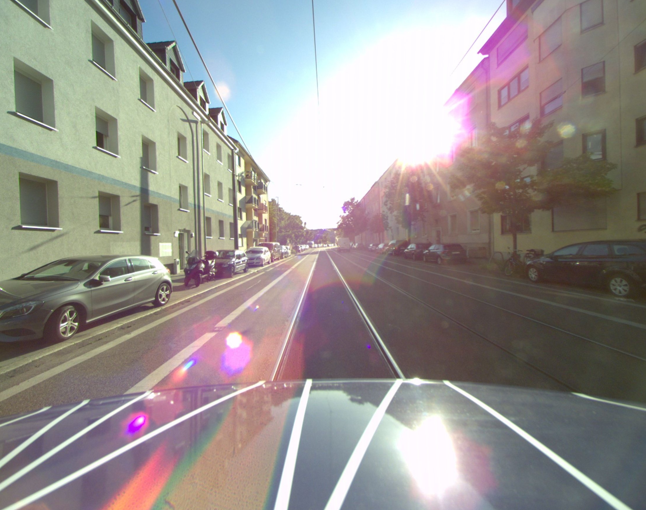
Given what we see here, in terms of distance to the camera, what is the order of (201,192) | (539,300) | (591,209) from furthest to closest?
(201,192) → (591,209) → (539,300)

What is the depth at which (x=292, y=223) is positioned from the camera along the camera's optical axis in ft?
162

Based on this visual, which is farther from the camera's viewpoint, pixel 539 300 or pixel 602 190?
pixel 602 190

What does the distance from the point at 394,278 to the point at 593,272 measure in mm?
6317

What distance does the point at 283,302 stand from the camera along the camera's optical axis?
7.84 m

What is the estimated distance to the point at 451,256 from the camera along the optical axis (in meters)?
18.0

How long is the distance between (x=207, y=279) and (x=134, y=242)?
11.7ft

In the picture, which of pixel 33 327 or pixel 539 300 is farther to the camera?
pixel 539 300

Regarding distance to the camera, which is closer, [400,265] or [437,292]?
[437,292]

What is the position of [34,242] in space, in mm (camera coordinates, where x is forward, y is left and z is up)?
(7121, 8193, 343)

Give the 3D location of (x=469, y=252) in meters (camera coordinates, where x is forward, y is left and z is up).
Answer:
(21.02, -11.10, 0.21)

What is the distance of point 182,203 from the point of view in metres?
15.9

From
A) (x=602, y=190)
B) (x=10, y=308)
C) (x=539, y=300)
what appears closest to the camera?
(x=10, y=308)

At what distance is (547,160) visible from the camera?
1312 cm

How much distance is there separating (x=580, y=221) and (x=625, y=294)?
23.8ft

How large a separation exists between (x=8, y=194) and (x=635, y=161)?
20175 millimetres

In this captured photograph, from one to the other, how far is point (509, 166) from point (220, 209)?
18.6 meters

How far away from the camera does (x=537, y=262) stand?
10003 mm

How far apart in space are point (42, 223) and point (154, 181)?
18.1ft

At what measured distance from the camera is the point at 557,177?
35.8 ft

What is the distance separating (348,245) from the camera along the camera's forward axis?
46071mm

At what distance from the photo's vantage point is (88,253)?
29.3ft

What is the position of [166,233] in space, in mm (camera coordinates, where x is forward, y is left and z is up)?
(13509, 8222, 1131)
